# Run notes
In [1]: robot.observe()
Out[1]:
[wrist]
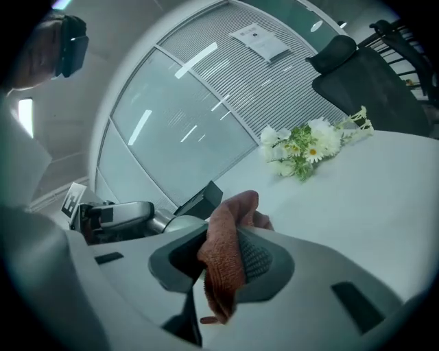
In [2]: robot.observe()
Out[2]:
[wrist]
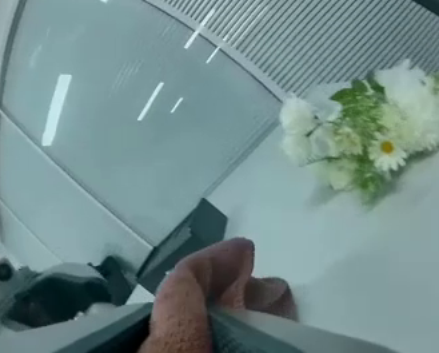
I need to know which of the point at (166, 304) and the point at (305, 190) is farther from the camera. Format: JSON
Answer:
{"estimate": "point at (305, 190)"}
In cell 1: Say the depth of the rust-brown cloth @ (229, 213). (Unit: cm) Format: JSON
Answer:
{"estimate_cm": 10.1}
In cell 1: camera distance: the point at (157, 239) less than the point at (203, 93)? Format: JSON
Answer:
{"estimate": true}
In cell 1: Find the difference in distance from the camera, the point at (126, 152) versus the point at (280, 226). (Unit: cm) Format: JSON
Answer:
{"estimate_cm": 88.2}
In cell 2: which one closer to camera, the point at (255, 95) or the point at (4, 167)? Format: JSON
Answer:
{"estimate": "point at (255, 95)"}
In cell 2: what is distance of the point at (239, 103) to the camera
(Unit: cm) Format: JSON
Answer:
{"estimate_cm": 83.5}
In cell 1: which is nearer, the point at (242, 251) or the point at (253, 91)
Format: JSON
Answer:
{"estimate": "point at (242, 251)"}
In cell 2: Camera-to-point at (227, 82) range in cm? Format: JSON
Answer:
{"estimate_cm": 81.0}
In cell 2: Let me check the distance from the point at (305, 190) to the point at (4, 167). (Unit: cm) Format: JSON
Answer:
{"estimate_cm": 219.4}
